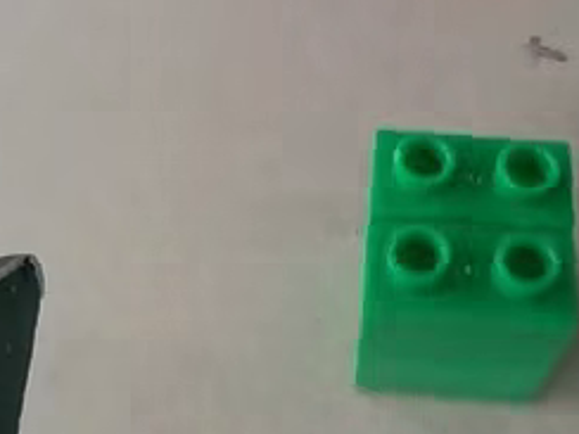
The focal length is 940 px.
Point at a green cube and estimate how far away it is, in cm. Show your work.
Pixel: (468, 266)
Edge pixels: (363, 259), (574, 274)
Apparent span = sqrt((574 - 363)^2 + (274 - 259)^2) = 212 px
Real span ≈ 3.1 cm
Distance = focal length * real span / apparent span = 940 * 3.1 / 212 = 13.7 cm
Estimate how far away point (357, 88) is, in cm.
19.9
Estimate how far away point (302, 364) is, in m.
0.169
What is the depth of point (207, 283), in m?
0.178
